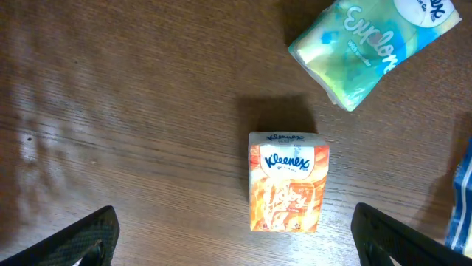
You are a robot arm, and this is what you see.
(1) What is the maximum extent of the orange pack?
Solution: Approximately 7.4 cm.
(2) Does the orange pack fit in 8.8 cm of space side to side?
Solution: Yes.
(3) What depth does the camera see the orange pack at?
Solution: Approximately 15.4 cm.
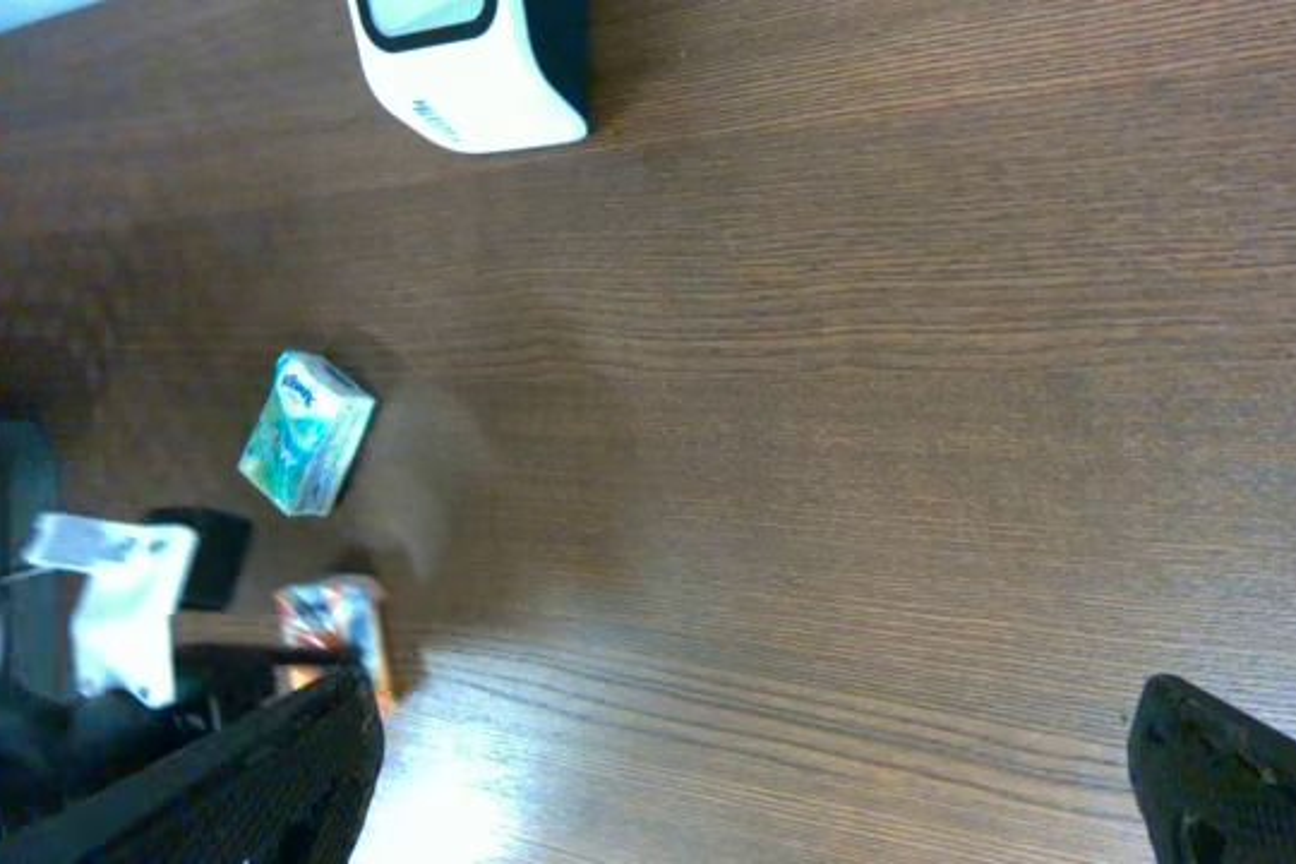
(4) What is the maximum extent of the green tissue pack?
Solution: Approximately 7.8 cm.
(5) Does the green tissue pack fit in 3 cm of space side to side?
Solution: No.
(6) What depth does the camera see the green tissue pack at?
Solution: Approximately 40.7 cm.
